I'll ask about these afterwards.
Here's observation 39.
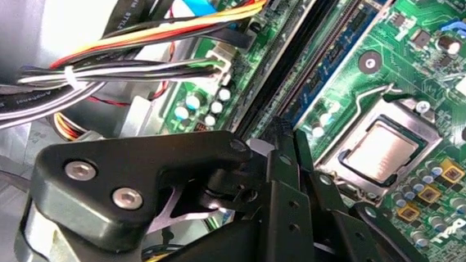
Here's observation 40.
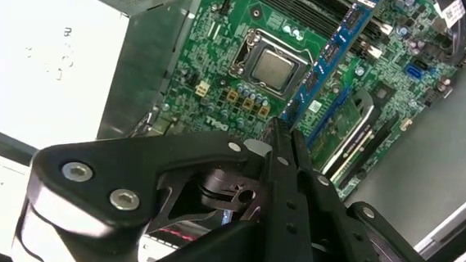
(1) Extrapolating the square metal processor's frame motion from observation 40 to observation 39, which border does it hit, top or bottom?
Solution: bottom
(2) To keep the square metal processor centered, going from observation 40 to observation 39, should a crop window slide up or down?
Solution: down
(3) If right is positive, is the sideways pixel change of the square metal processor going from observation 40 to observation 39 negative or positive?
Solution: positive
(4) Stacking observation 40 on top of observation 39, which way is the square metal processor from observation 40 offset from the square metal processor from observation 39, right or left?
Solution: left
